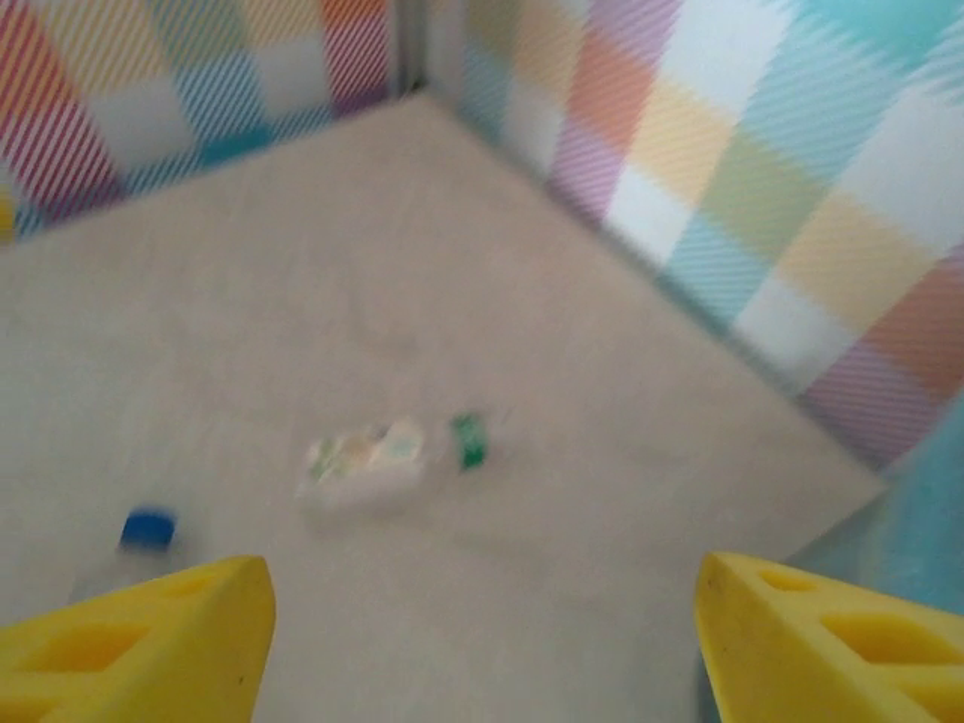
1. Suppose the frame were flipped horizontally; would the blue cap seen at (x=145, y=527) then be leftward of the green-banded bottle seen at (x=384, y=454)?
no
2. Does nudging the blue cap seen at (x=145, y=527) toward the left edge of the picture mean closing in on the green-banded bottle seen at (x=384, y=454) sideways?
no
